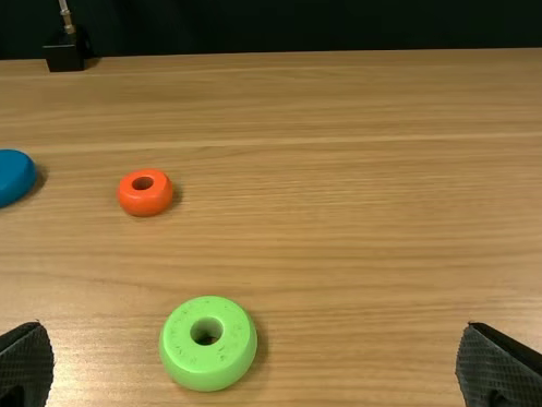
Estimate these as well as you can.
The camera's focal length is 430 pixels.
* **the spot at [376, 79] depth (from camera) (cm):** 52.1
* **depth to the spot at [458, 203] (cm):** 34.3
* **less depth (the spot at [108, 188] vs the spot at [252, 26]):** spot at [108, 188]
* **3D dist the spot at [374, 196] to the spot at [376, 79] (cm):** 23.1
